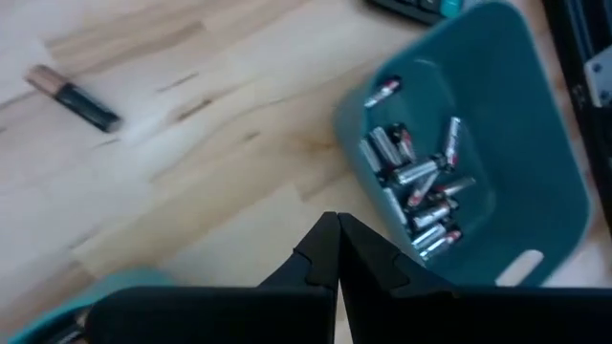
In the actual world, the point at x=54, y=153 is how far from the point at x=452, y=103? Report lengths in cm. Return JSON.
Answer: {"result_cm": 30.5}
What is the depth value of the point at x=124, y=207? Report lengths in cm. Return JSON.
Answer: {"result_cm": 20.4}
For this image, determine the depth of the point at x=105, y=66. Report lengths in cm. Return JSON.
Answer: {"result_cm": 19.2}
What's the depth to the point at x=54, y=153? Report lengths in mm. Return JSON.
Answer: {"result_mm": 188}
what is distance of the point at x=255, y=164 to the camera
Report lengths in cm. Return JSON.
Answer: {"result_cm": 23.0}
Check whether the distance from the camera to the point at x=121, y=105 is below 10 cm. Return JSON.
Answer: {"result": false}
